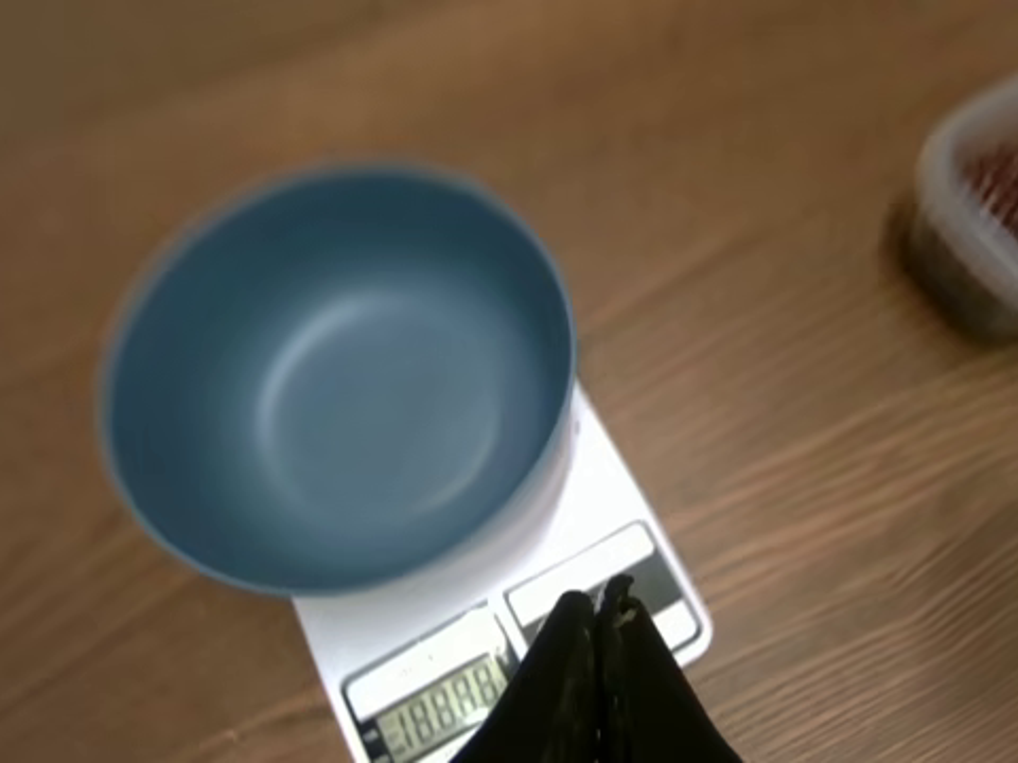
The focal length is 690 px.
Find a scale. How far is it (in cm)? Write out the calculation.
Location: (420, 643)
Opposite edges: (326, 691), (651, 515)
Apparent size = sqrt((651 - 326)**2 + (691 - 515)**2) = 370 px
Physical size ~ 15.0 cm
Distance = focal length * physical size / apparent size = 690 * 15.0 / 370 = 28.0 cm
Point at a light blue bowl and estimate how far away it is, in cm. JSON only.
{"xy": [340, 369], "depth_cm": 30.6}
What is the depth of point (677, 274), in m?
0.377
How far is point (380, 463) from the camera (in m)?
0.295
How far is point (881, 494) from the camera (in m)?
0.331
